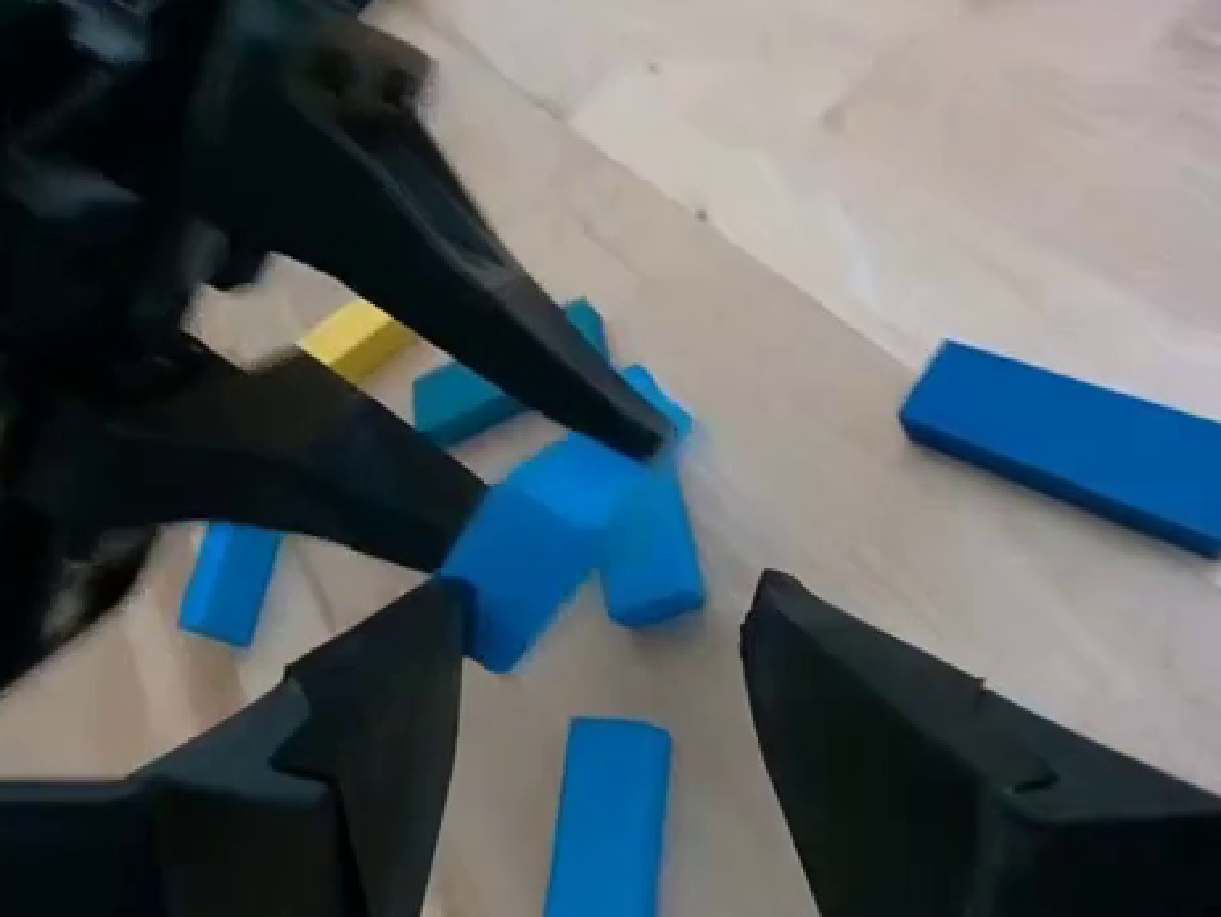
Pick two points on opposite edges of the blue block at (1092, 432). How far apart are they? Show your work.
Physical size ≈ 2.6 cm
Endpoints: (1070, 501), (1106, 391)
Apparent size = √((1106 - 1070)² + (501 - 391)²) = 116 px
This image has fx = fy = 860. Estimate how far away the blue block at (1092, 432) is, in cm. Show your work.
Distance = focal length · physical size / apparent size = 860 · 2.6 / 116 = 19.3 cm
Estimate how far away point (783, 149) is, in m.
0.29
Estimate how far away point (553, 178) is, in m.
0.34
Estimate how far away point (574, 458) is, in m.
0.12
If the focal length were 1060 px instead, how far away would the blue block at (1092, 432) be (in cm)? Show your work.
Distance = focal length · physical size / apparent size = 1060 · 2.6 / 116 = 23.8 cm
